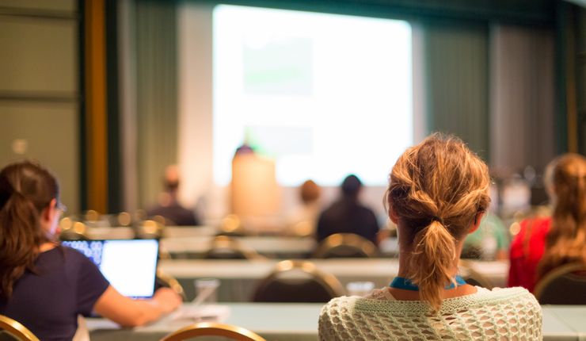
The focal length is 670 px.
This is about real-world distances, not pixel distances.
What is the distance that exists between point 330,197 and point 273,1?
314cm

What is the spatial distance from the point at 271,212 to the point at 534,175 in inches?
192

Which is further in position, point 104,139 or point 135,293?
point 104,139

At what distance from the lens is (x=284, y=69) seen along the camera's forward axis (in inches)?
402

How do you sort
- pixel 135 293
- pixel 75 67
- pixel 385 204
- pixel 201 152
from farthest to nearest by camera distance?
pixel 201 152 > pixel 75 67 > pixel 135 293 > pixel 385 204

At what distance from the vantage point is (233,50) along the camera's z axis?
10.1 meters

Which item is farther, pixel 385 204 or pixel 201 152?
pixel 201 152

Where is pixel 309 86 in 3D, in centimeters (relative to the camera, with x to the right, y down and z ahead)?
(25, -130, 1030)

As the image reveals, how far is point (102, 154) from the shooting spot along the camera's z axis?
884cm

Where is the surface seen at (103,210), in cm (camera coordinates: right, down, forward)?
(-252, 53, 887)

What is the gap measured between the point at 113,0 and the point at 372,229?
5.45m

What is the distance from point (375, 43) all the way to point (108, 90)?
14.3 ft

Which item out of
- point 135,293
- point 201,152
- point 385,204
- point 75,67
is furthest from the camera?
point 201,152

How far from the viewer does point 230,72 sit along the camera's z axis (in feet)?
33.0

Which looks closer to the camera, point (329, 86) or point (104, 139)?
point (104, 139)

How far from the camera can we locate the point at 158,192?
10070 mm

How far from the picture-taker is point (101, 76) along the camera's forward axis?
8.77 meters

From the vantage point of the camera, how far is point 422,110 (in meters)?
11.4

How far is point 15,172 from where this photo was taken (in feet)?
6.46

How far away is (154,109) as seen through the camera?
393 inches

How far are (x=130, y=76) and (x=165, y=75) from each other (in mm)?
567

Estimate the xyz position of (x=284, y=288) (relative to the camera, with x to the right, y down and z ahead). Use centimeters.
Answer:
(-3, 49, 280)

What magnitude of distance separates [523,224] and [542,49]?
33.4ft
